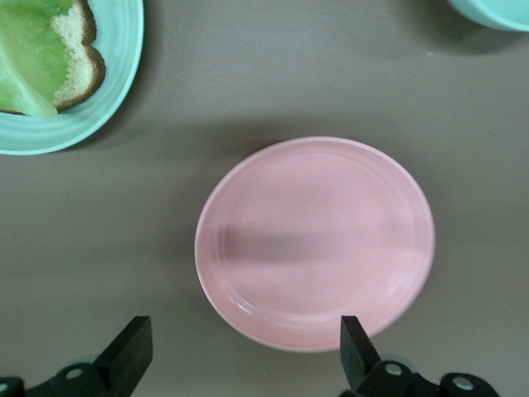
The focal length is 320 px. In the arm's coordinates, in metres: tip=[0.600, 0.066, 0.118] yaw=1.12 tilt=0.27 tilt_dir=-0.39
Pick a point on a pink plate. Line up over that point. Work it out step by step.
Pink plate: at (316, 233)
Going straight down, the gripper lands at: (252, 224)
Offset right in the picture ≈ 0.056 m
Offset up in the picture ≈ -0.011 m
Picture right, in the arm's axes = (cos(yaw), sin(yaw)) = (cos(1.12), sin(1.12)) = (0.436, 0.900)
Picture up, in the arm's axes = (-sin(yaw), cos(yaw)) = (-0.900, 0.436)
Move = offset right × picture right + offset up × picture up = 0.056 × (0.436, 0.900) + (-0.011) × (-0.900, 0.436) = (0.034, 0.046) m
Goal = tip + move = (0.600, 0.066) + (0.034, 0.046) = (0.634, 0.112) m
Distance to move = √(0.034² + 0.046²) = 0.057 m
Lined up already (within 0.02 m)? 0.057 ≥ 0.02, so no
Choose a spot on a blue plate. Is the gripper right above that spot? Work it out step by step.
Blue plate: at (120, 21)
Going straight down, the gripper lands at: (252, 224)
Offset right in the picture ≈ -0.086 m
Offset up in the picture ≈ 0.157 m
Picture right, in the arm's axes = (cos(yaw), sin(yaw)) = (cos(1.12), sin(1.12)) = (0.436, 0.900)
Picture up, in the arm's axes = (-sin(yaw), cos(yaw)) = (-0.900, 0.436)
Move = offset right × picture right + offset up × picture up = -0.086 × (0.436, 0.900) + 0.157 × (-0.900, 0.436) = (-0.179, -0.009) m
Goal = tip + move = (0.600, 0.066) + (-0.179, -0.009) = (0.421, 0.057) m
Distance to move = √((-0.179)² + (-0.009)²) = 0.179 m
Lined up (within 0.02 m)? 0.179 ≥ 0.02, so no
